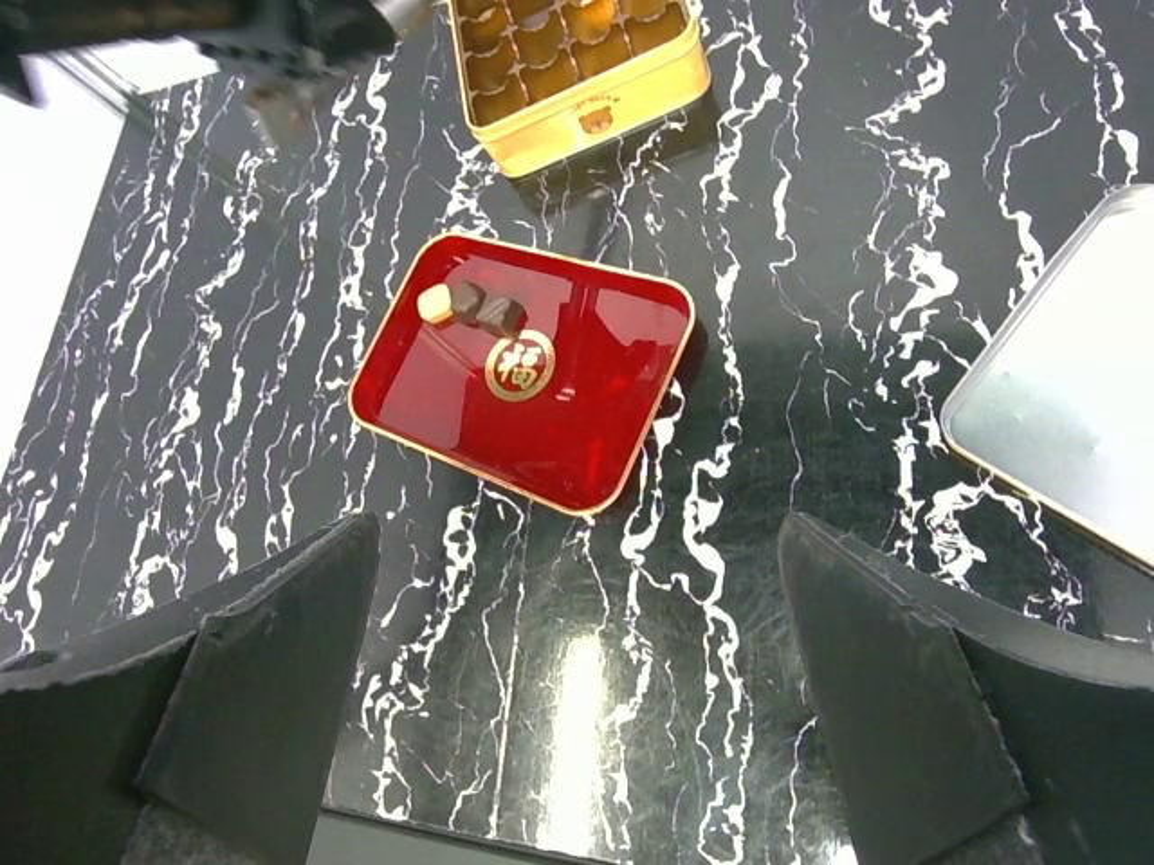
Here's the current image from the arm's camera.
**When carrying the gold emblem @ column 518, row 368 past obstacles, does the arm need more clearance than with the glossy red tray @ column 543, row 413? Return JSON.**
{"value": "no"}

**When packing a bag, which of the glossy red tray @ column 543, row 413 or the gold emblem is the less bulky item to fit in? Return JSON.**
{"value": "the gold emblem"}

